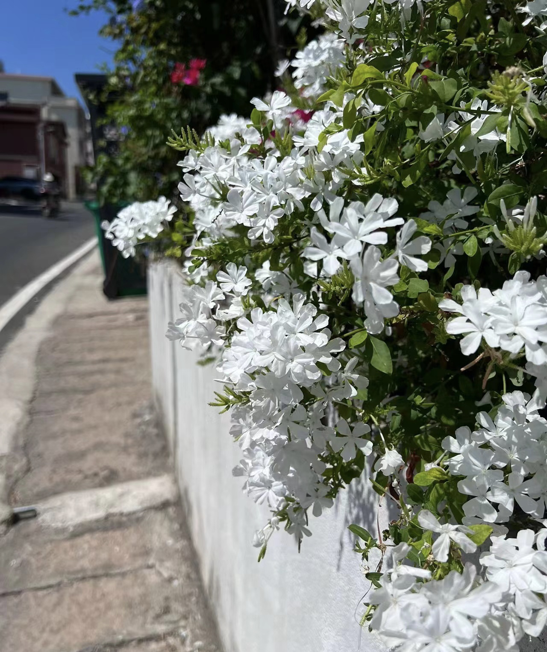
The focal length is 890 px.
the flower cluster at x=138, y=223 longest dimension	0.11 metres.
